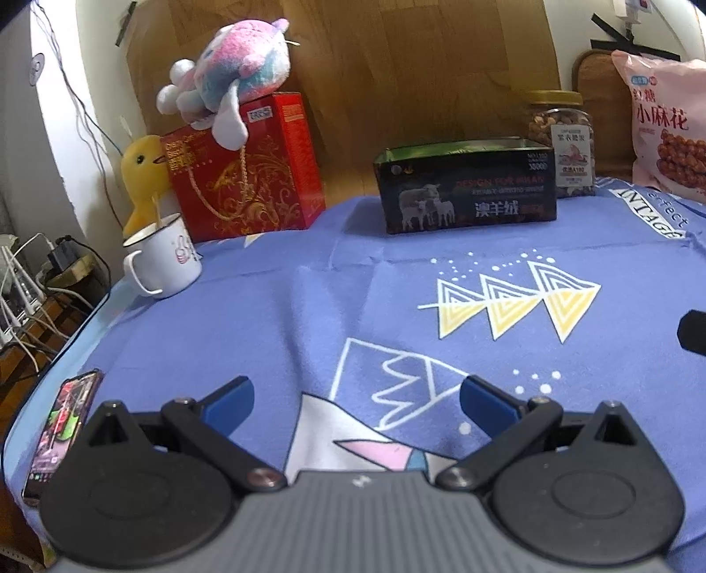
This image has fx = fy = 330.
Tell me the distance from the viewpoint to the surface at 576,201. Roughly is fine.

34cm.

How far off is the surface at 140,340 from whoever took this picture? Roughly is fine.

28cm.

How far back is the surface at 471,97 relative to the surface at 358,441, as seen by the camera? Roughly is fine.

25cm.

